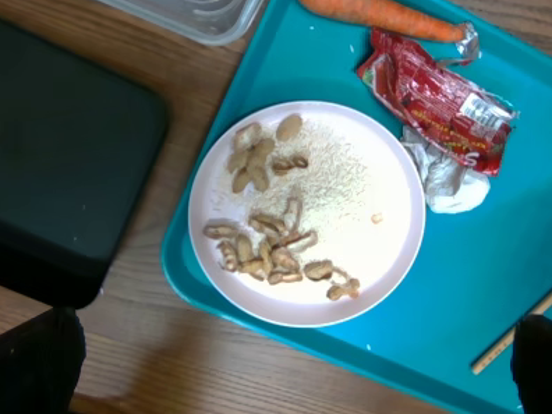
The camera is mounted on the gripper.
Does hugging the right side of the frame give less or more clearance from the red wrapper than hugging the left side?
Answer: less
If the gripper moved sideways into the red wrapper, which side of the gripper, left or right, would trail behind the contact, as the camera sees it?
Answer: left
